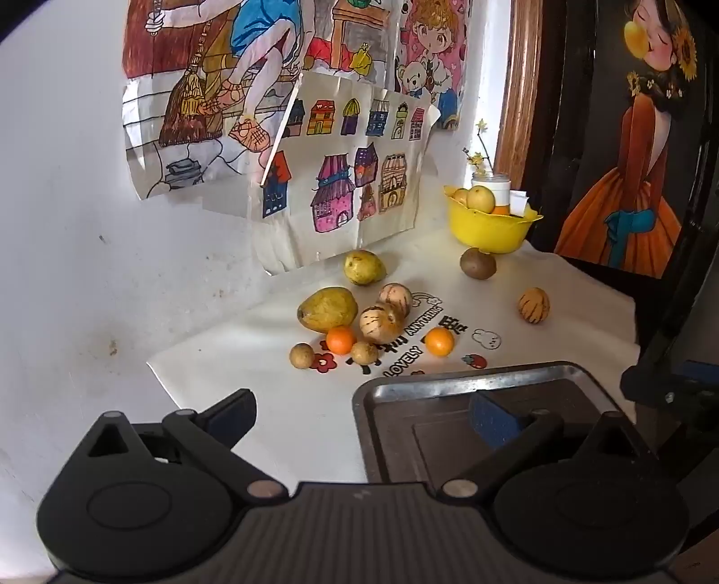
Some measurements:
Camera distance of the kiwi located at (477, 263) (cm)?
53.3 cm
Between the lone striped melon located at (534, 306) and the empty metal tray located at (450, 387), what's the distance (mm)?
208 mm
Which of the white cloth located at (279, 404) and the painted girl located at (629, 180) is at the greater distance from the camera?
The painted girl
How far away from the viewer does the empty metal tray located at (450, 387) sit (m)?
0.331 m
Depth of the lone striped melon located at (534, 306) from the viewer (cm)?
43.7 cm
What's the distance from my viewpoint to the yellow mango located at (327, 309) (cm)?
36.8 cm
